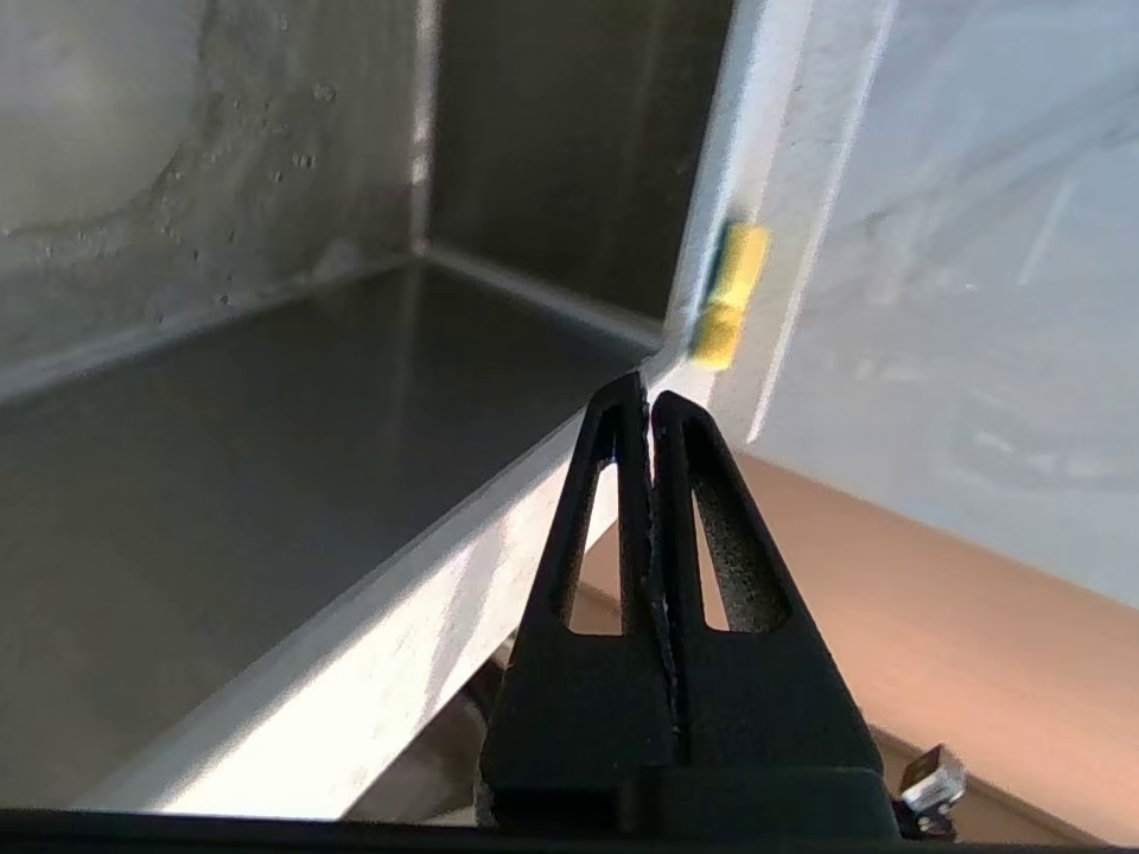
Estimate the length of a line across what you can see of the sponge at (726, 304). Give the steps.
Actual span ≈ 10.3 cm
Endpoints: (707, 368), (751, 223)
Span in the image = √((751 − 707)² + (368 − 223)²) = 152 px
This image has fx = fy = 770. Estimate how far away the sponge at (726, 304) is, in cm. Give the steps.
Depth = focal length × actual span / span in the image = 770 × 10.3 / 152 = 52.2 cm
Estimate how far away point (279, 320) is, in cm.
46.2
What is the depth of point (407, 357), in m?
0.454
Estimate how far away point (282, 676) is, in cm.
26.4
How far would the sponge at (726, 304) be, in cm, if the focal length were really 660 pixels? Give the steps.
Depth = focal length × actual span / span in the image = 660 × 10.3 / 152 = 44.7 cm
